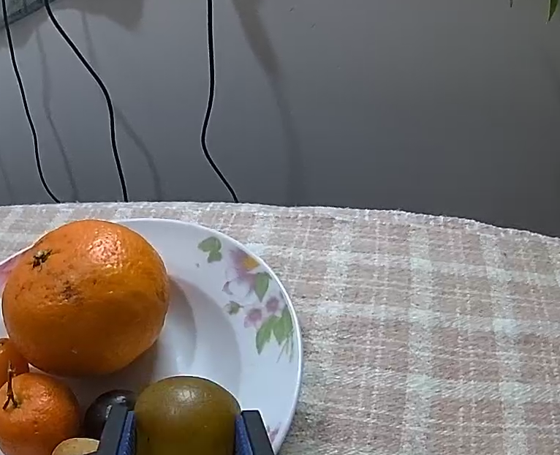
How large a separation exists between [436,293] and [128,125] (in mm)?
376

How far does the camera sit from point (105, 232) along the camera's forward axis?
0.171m

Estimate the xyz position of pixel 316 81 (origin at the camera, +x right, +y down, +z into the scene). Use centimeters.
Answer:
(3.9, -13.8, 41.2)

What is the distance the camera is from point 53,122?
1.568 ft

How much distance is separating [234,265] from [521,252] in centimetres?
17.6

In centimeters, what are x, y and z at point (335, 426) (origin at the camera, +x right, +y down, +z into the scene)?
(2.5, 7.7, 16.6)

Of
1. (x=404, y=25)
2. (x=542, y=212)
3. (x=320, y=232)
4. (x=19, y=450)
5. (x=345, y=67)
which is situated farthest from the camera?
(x=542, y=212)

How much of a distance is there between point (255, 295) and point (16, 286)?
98 millimetres

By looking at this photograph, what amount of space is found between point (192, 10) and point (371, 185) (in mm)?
247

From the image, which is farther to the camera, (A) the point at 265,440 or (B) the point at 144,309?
(B) the point at 144,309

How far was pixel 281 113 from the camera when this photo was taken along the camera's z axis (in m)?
0.439

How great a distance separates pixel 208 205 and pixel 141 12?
9.05 inches

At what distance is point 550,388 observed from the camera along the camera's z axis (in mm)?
174

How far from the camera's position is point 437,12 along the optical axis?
1.147 ft

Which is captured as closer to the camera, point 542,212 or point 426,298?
point 426,298

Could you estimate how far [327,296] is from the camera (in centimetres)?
22.4

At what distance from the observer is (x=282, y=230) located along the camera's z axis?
267mm

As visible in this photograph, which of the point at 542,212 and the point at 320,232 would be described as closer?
the point at 320,232

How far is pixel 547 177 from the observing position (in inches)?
16.37

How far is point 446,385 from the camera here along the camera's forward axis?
0.180 meters

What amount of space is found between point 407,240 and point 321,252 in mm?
53

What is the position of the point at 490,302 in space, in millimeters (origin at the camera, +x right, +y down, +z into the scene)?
(112, 34, 217)

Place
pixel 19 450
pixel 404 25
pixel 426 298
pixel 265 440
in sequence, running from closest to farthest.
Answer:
pixel 265 440 → pixel 19 450 → pixel 426 298 → pixel 404 25
